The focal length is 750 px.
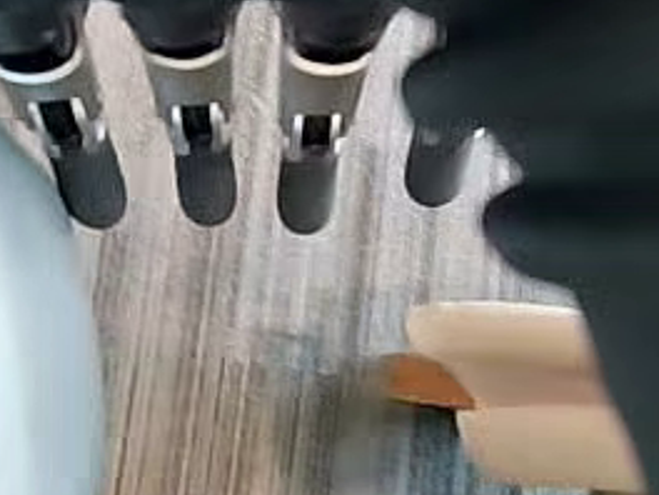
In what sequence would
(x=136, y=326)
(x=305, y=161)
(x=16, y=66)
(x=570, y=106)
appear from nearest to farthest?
(x=570, y=106) < (x=16, y=66) < (x=305, y=161) < (x=136, y=326)

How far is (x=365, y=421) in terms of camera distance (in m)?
0.634

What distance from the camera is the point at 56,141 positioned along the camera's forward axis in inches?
5.70

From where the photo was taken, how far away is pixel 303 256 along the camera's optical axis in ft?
2.023

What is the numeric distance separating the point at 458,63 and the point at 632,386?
34mm

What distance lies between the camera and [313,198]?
0.187 m

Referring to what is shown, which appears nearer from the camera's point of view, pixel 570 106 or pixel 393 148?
pixel 570 106

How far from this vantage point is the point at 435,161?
0.578ft

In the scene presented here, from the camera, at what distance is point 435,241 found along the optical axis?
0.671 meters

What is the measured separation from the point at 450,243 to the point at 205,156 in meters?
0.524

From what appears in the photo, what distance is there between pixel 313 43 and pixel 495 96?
0.064 meters

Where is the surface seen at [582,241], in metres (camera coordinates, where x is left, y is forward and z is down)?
(-0.021, 0.068, 0.000)

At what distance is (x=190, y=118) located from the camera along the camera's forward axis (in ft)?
0.514

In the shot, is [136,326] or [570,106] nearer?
[570,106]

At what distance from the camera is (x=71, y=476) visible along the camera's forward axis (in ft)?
0.364

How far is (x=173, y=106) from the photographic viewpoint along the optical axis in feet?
0.506

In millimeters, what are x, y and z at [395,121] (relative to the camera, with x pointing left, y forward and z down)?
(-55, 665, -108)

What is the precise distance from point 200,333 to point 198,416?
0.208 feet

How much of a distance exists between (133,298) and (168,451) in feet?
0.389

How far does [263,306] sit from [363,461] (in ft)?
0.511

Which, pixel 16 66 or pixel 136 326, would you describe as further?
pixel 136 326

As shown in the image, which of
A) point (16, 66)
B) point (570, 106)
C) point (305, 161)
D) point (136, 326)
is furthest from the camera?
point (136, 326)

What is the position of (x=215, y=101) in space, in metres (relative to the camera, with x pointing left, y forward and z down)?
(0.024, 0.154, -0.030)
